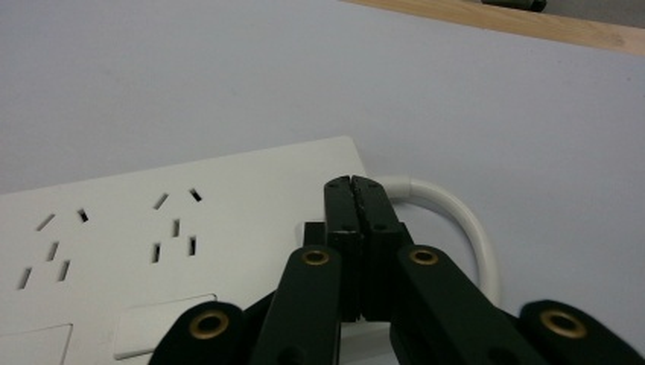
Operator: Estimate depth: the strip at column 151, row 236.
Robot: 12.0 centimeters.
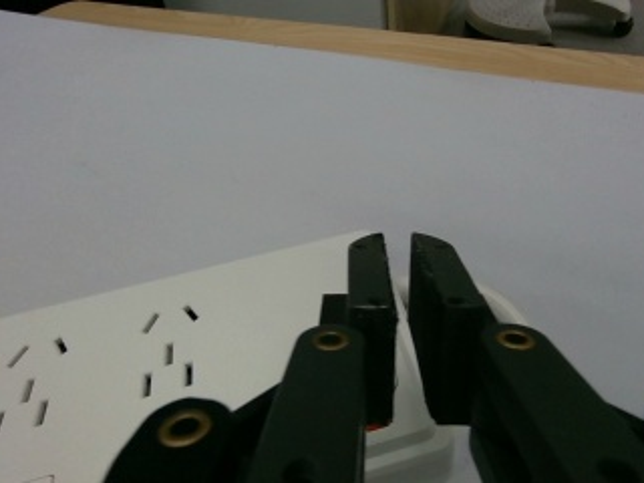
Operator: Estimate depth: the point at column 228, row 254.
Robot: 20.5 centimeters.
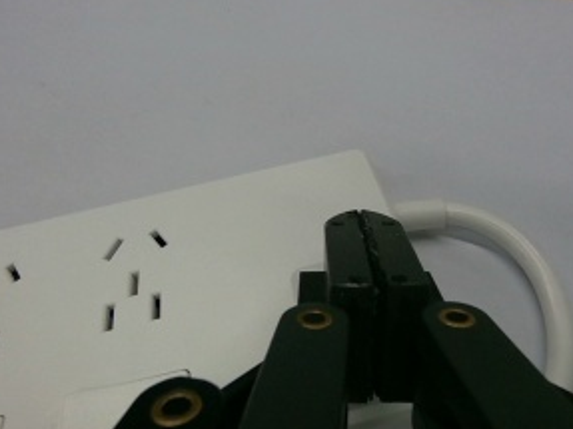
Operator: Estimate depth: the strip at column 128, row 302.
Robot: 12.1 centimeters.
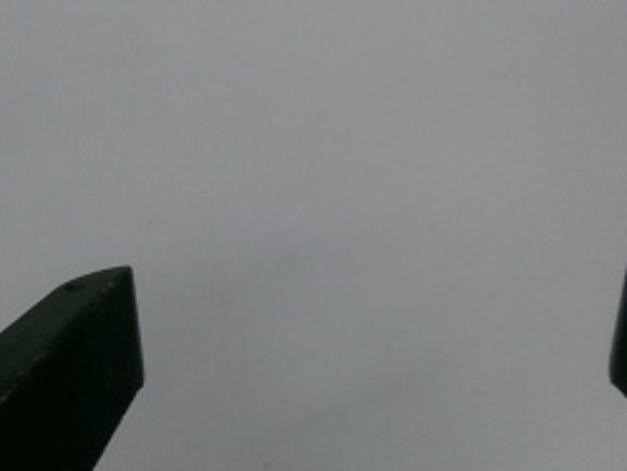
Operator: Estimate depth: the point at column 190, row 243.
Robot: 20.0 centimeters.
